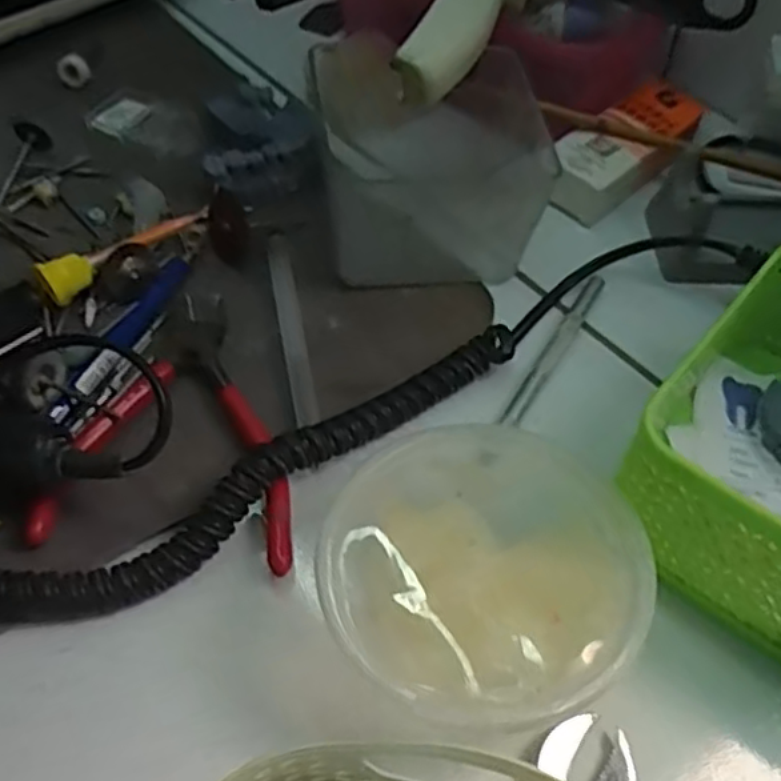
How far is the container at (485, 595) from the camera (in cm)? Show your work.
Edge pixels: (316, 576), (655, 576)
Physical size ≈ 11.3 cm
Size in pixels = 655 − 316 = 339 px
Focal length ≈ 800 px
Depth = focal length × physical size / size in pixels = 800 × 11.3 / 339 = 26.7 cm
